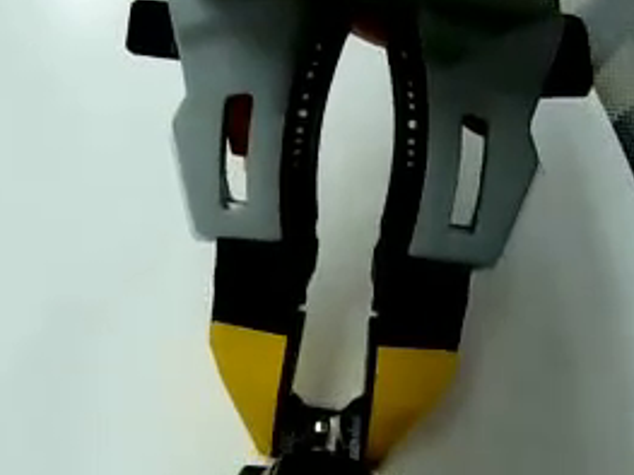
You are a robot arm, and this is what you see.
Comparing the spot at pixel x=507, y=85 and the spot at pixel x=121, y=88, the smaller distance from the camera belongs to the spot at pixel x=507, y=85.
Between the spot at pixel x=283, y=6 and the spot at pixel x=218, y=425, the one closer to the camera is the spot at pixel x=283, y=6.
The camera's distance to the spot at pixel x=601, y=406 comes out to 16.7 cm.
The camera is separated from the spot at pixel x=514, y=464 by 15.6 cm.
